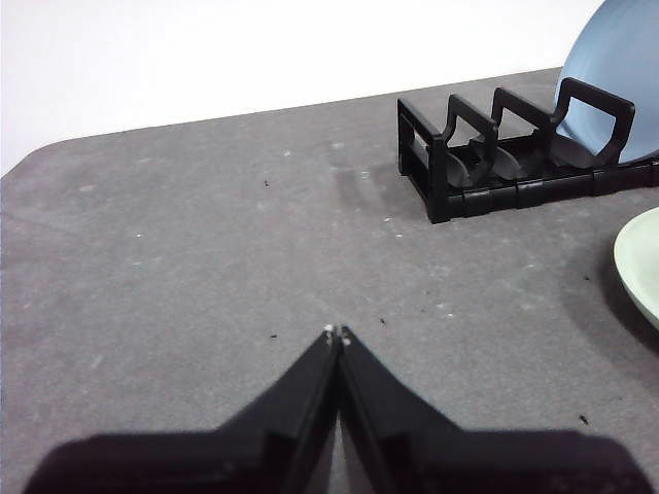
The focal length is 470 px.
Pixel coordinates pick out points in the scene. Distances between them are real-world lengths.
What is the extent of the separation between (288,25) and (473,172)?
0.43m

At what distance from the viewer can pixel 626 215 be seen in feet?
1.27

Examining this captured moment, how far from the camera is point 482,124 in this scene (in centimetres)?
40.2

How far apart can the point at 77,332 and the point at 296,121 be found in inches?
17.51

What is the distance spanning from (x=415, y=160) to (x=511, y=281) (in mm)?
170

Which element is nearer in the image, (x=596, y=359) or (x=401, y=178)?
(x=596, y=359)

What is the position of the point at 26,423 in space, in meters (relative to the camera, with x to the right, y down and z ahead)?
(-0.182, 0.103, 0.274)

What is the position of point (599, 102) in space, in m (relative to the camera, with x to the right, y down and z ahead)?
(0.237, -0.131, 0.424)

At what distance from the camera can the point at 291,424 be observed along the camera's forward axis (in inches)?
3.15

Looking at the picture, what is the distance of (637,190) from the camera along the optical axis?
0.42 m

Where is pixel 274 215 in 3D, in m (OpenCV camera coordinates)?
(-0.061, -0.031, 0.450)

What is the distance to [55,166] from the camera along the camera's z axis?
0.63 meters

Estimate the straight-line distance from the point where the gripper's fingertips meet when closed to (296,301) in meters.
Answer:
0.21

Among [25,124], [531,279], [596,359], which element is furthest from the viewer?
[25,124]

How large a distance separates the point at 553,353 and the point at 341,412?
0.674 ft

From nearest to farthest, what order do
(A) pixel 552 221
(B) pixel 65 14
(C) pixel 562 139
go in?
(A) pixel 552 221
(C) pixel 562 139
(B) pixel 65 14

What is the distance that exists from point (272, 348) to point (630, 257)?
0.799ft

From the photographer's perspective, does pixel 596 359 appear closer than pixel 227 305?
Yes

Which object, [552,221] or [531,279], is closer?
[531,279]

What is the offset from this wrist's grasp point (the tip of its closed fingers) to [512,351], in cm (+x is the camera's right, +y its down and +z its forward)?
(10.4, 3.5, 14.6)

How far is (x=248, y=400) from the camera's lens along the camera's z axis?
10.65 inches

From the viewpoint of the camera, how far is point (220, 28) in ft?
2.24

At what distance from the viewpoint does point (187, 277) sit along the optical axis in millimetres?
379

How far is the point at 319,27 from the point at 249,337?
550 mm

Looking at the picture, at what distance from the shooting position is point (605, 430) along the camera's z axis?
9.08 inches

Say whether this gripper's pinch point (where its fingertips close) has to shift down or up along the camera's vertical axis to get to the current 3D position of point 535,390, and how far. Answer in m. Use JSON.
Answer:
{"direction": "down", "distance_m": 0.051}

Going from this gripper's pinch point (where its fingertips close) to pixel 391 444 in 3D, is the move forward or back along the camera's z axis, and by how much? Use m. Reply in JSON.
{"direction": "back", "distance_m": 0.067}
